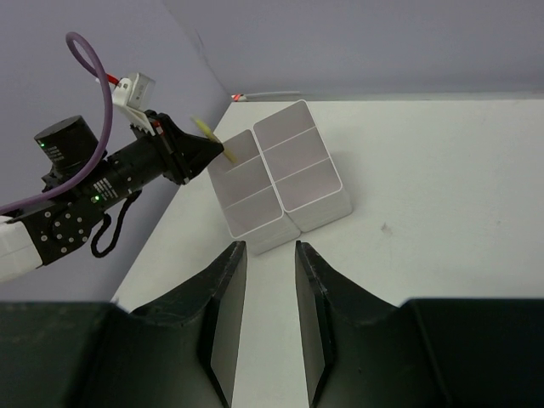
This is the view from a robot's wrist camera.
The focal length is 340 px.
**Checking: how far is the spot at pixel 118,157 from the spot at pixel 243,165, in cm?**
19.5 centimeters

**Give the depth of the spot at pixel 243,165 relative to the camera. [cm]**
54.4 centimeters

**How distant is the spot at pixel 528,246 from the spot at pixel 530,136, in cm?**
17.2 centimeters

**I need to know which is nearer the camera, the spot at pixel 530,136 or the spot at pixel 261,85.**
the spot at pixel 530,136

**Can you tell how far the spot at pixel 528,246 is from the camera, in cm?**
39.9 centimeters

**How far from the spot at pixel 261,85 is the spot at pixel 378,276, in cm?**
54.3 centimeters

